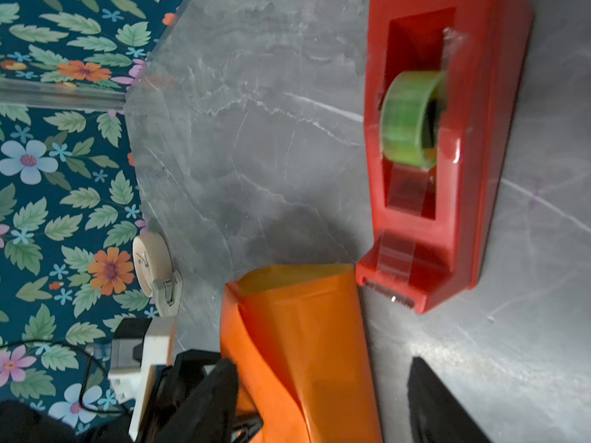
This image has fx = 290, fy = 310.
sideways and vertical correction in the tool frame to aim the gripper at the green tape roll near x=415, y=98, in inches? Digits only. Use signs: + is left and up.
[-1.7, 2.9]

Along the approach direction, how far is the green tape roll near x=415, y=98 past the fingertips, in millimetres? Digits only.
69

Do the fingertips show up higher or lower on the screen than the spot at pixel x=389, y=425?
higher

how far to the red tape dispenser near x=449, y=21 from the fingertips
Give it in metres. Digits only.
0.143

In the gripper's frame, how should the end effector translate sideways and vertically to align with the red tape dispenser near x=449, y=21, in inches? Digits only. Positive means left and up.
[-2.3, 4.0]

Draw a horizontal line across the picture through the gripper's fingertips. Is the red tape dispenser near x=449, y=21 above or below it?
above

